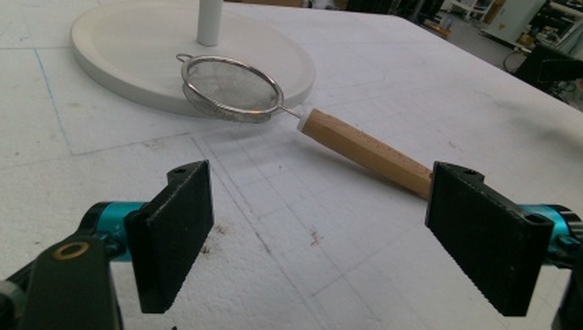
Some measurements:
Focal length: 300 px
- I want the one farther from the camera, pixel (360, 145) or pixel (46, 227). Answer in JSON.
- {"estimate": "pixel (360, 145)"}
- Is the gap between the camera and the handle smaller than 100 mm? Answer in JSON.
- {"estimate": false}
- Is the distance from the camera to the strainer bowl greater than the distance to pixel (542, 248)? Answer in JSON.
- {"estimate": true}
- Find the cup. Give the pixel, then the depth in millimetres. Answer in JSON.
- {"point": null, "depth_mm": null}
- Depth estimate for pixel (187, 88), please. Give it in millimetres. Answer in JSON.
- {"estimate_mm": 185}
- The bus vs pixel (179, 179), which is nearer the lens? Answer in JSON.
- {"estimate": null}
